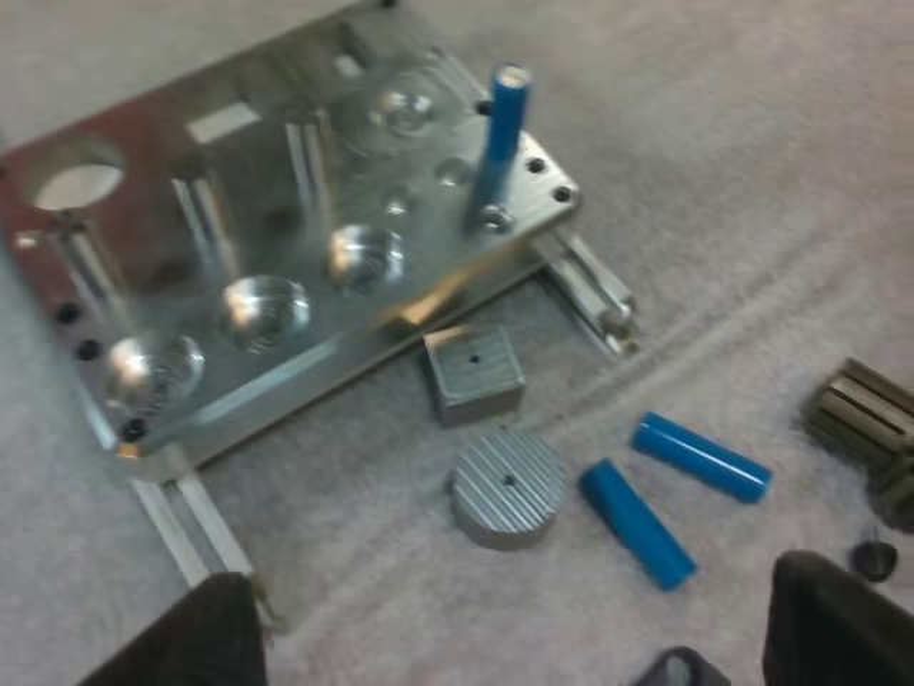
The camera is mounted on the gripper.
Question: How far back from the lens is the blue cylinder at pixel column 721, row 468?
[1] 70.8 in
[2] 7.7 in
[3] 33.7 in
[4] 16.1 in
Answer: [4] 16.1 in

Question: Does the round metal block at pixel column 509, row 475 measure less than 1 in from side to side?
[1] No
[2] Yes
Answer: [1] No

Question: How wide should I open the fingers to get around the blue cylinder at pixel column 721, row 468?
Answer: 0.7 in

